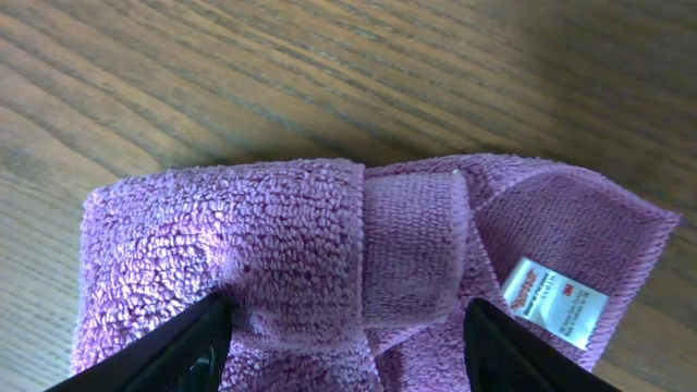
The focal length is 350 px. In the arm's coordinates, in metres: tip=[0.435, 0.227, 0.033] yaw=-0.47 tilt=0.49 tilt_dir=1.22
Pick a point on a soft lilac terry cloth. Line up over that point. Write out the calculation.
Soft lilac terry cloth: at (354, 252)
Spot straight below the gripper: (345, 322)
Offset right in the image ≈ 0.003 m
Offset up in the image ≈ 0.019 m
Image right, in the arm's axes = (cos(yaw), sin(yaw)) = (cos(-0.47), sin(-0.47)) = (0.892, -0.453)
Image up, in the arm's axes = (-sin(yaw), cos(yaw)) = (0.453, 0.892)
Move = offset right · image right + offset up · image up = 0.003 · (0.892, -0.453) + 0.019 · (0.453, 0.892) = (0.011, 0.016) m
New position = tip + move = (0.435, 0.227) + (0.011, 0.016) = (0.446, 0.243) m
Distance to move = √(0.011² + 0.016²) = 0.019 m
Lined up before moving (within 0.02 m)? 0.019 < 0.02, so yes
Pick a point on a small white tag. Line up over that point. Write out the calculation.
Small white tag: at (550, 299)
Spot straight below the gripper: (345, 322)
Offset right in the image ≈ 0.068 m
Offset up in the image ≈ 0.001 m
Image right, in the arm's axes = (cos(yaw), sin(yaw)) = (cos(-0.47), sin(-0.47)) = (0.892, -0.453)
Image up, in the arm's axes = (-sin(yaw), cos(yaw)) = (0.453, 0.892)
Move = offset right · image right + offset up · image up = 0.068 · (0.892, -0.453) + 0.001 · (0.453, 0.892) = (0.061, -0.030) m
New position = tip + move = (0.435, 0.227) + (0.061, -0.030) = (0.496, 0.197) m
Distance to move = √(0.061² + (-0.030)²) = 0.068 m
Lined up before moving (within 0.02 m)? 0.068 ≥ 0.02, so no
